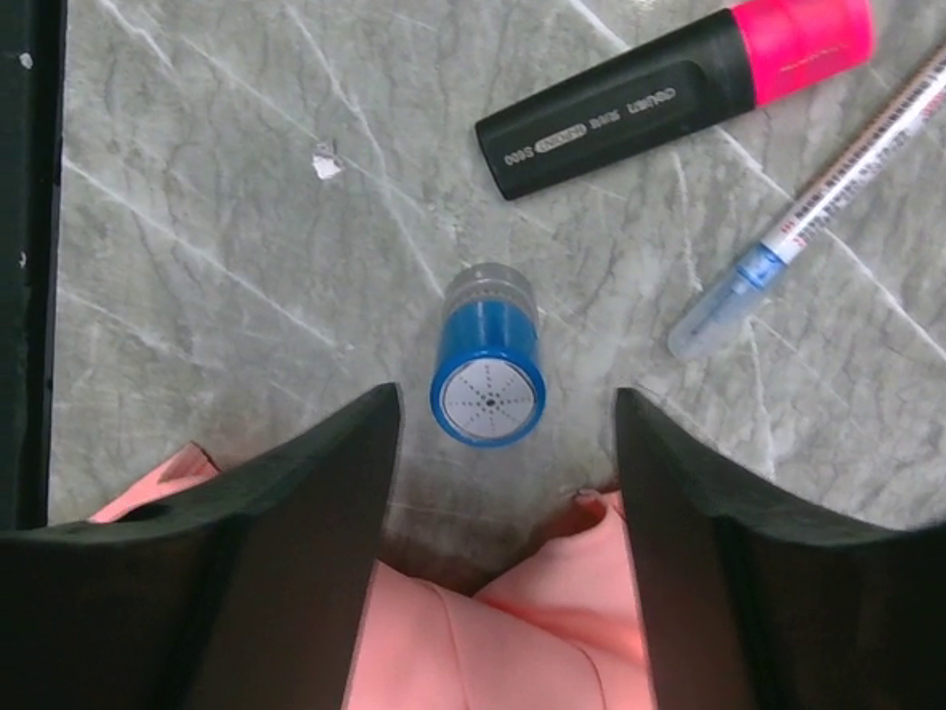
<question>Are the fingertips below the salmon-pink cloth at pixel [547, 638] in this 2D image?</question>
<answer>No</answer>
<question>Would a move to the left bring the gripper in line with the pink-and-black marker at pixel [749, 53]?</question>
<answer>No</answer>
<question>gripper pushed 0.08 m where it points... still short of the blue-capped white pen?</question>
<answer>No</answer>
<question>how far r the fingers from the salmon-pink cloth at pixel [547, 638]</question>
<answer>0.116 m</answer>
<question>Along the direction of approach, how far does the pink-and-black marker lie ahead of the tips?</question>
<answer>0.075 m</answer>
